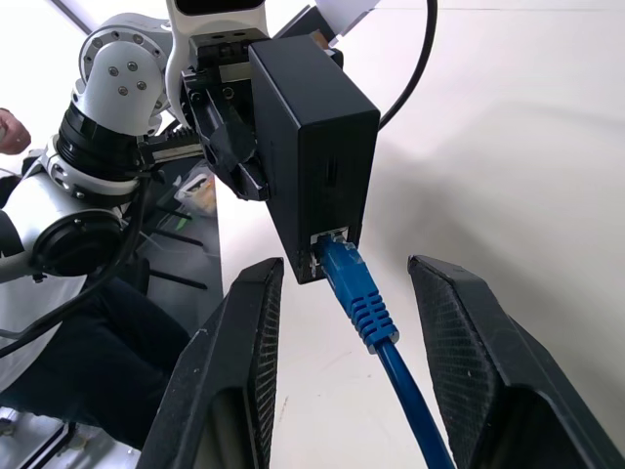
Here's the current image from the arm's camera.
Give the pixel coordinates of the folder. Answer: I don't see the folder anywhere in the frame.
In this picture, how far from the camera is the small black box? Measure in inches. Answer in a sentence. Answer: That's 3.7 inches.
